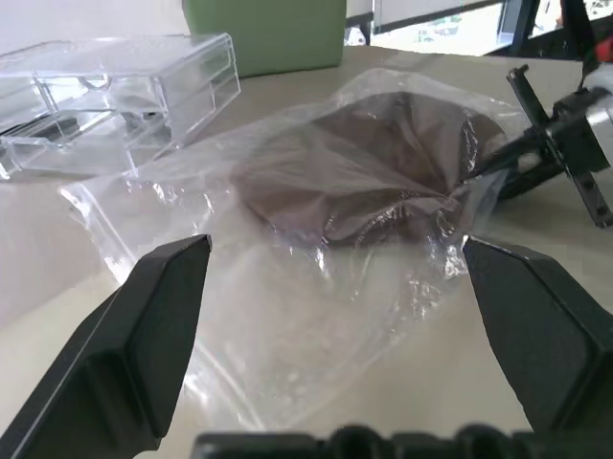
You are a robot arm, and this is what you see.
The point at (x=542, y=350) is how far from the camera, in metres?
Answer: 0.071m.
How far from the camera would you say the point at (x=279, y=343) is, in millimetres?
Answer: 180mm.
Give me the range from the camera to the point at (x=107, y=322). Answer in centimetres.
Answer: 6.3cm.
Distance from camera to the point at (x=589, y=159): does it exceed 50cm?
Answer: No.
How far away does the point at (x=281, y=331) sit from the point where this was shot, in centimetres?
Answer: 18.6cm.
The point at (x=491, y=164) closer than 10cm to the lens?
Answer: No.
